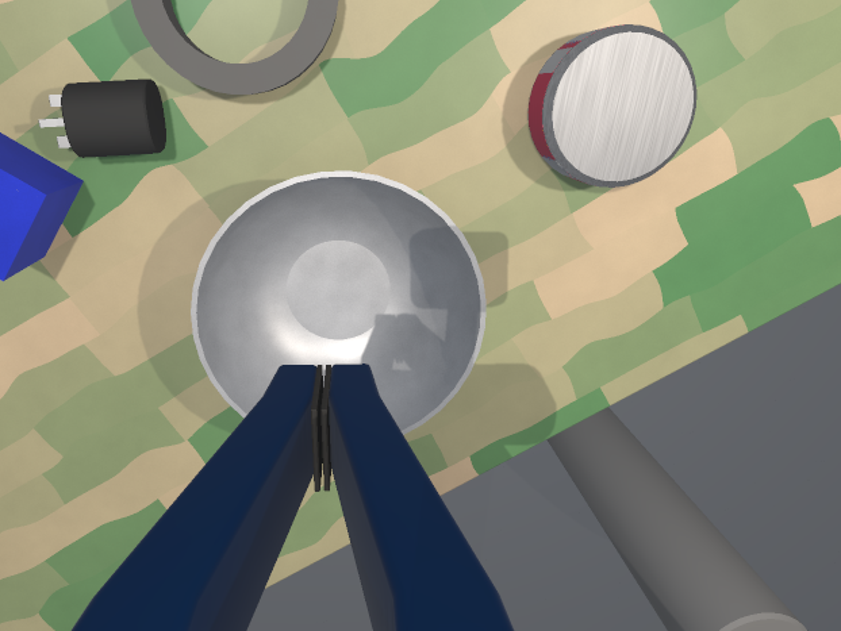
| fingertips → the roll of tape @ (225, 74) | 0.239 m |
| the bowl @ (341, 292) distance from viewpoint | 0.406 m |
| gripper tip distance to point (441, 154) | 0.255 m |
| lateral and vertical gripper move to the can | 0.145 m right; 0.064 m up |
| Hand cam up/down from the gripper's centerline for the plug | Up |
| the can along-axis distance ahead of gripper | 0.215 m |
| the plug along-axis distance ahead of gripper | 0.198 m |
